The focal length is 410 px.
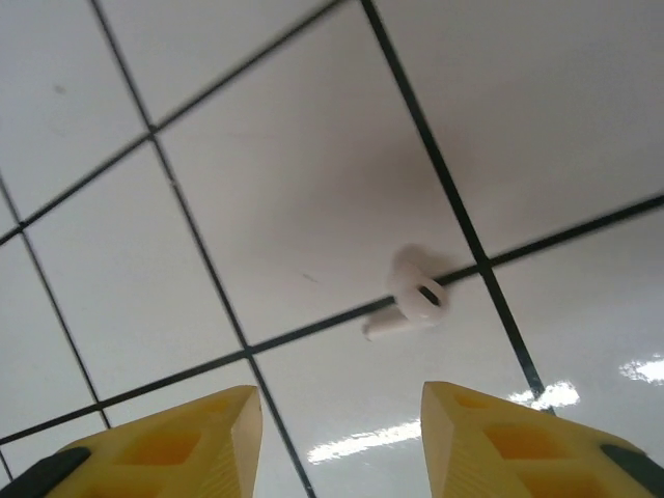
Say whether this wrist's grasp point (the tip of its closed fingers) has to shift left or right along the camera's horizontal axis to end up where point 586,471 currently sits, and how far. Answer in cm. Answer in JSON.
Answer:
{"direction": "right", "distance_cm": 3.3}

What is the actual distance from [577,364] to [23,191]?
253mm

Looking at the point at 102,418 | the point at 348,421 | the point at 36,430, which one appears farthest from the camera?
the point at 36,430

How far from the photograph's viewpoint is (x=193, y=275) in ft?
0.574

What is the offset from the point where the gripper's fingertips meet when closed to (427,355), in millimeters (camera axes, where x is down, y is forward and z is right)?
(2, 52, 32)

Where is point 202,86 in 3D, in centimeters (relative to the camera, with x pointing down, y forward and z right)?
(-6.5, 15.9, -5.0)

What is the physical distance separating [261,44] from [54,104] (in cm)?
11.0

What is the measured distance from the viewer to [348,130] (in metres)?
0.142

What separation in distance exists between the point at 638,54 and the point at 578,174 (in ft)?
0.112

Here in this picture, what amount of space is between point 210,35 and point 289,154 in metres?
0.056

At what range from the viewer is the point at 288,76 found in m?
0.146

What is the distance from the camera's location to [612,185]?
118mm

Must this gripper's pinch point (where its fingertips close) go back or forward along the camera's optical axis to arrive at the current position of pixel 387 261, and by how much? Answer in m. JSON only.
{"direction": "forward", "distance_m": 0.052}

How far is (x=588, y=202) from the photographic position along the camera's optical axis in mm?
120

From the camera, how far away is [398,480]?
0.156m

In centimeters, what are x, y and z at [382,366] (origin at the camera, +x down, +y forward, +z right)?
(4.2, 15.1, 1.9)

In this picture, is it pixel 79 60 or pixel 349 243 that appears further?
pixel 79 60

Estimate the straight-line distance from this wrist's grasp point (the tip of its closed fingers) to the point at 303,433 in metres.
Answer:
0.086

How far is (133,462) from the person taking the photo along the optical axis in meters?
0.061

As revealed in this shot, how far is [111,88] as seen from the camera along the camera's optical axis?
0.573ft

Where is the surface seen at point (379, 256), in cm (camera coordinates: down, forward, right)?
(0.1, 14.5, 1.7)

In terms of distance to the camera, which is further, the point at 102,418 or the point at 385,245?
the point at 102,418

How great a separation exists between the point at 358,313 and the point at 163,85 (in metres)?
0.120

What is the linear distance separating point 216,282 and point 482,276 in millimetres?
105

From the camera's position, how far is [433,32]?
0.420 ft

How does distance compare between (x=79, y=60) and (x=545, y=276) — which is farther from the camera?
(x=79, y=60)

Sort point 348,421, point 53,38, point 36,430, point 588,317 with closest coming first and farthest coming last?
point 588,317
point 348,421
point 53,38
point 36,430
